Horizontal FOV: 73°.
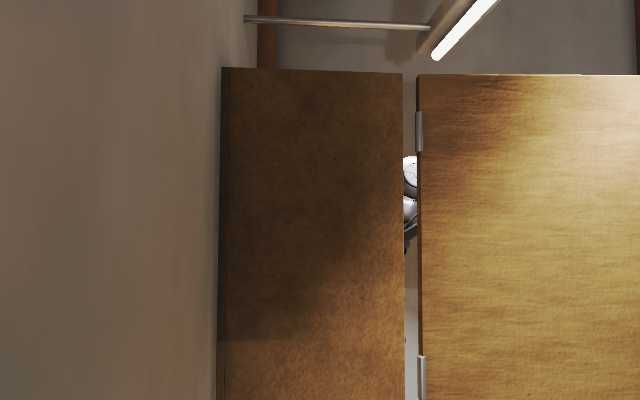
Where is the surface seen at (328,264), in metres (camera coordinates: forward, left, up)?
(0.418, -0.008, -0.062)

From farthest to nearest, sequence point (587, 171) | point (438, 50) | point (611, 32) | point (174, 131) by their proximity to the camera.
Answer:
point (611, 32), point (438, 50), point (587, 171), point (174, 131)

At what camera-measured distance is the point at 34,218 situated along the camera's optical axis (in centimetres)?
10.3

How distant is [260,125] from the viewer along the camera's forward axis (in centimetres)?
42.0

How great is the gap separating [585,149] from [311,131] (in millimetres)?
275

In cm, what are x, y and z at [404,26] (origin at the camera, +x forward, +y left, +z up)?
(67.6, -13.2, 27.1)

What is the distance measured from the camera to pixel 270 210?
1.364ft

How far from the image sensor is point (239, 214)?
1.355 ft

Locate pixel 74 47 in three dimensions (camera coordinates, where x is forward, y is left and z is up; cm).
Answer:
(12.3, 7.0, 4.3)

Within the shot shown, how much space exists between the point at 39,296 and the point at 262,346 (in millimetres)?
323

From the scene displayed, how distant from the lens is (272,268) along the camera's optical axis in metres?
0.41

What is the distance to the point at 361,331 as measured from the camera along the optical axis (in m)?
0.42

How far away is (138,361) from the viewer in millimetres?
181

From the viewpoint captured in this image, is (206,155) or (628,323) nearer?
(206,155)

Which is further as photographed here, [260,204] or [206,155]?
[260,204]

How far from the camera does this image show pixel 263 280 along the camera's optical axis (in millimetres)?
411

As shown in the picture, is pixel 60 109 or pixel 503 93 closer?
pixel 60 109

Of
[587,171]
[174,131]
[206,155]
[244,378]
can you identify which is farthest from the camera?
[587,171]

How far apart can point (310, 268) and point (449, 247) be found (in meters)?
0.14

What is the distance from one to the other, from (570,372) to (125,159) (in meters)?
0.45

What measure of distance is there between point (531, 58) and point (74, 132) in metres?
1.23

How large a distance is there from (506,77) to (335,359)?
327mm

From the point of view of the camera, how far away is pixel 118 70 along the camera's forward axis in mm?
156
